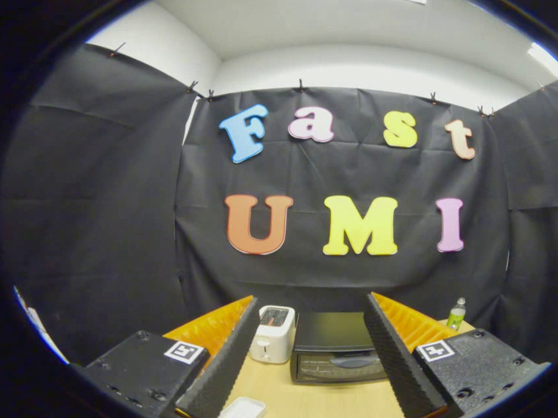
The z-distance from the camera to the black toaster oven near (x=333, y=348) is 16.7 inches.
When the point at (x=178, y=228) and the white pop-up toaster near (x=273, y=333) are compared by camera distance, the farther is the point at (x=178, y=228).
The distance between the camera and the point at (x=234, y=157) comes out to 44.6 inches.
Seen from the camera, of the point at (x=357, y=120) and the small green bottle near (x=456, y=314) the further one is the point at (x=357, y=120).
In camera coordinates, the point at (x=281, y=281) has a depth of 39.3 inches.
